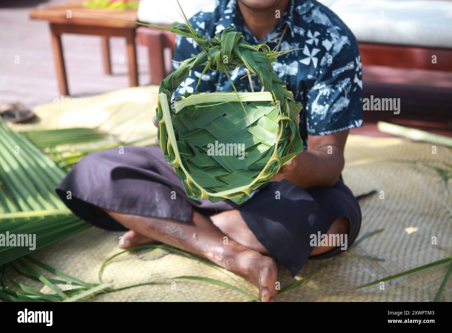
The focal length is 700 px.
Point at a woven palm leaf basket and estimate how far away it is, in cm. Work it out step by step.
Position in the image: (227, 120)
Endpoints: (223, 31), (232, 200)
Apparent size = √((232 − 223)² + (200 − 31)²) = 169 px
True size ≈ 35.7 cm
Depth = focal length × true size ÷ apparent size = 700 × 35.7 ÷ 169 = 147.9 cm
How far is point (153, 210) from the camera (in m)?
1.747
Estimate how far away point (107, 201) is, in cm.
175.2
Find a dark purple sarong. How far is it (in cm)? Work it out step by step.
Position in the image: (162, 184)
Endpoints: (63, 179), (359, 227)
Apparent size = √((359 − 63)² + (227 − 179)²) = 300 px
True size ≈ 74.5 cm
Depth = focal length × true size ÷ apparent size = 700 × 74.5 ÷ 300 = 173.8 cm
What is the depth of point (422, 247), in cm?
185.6
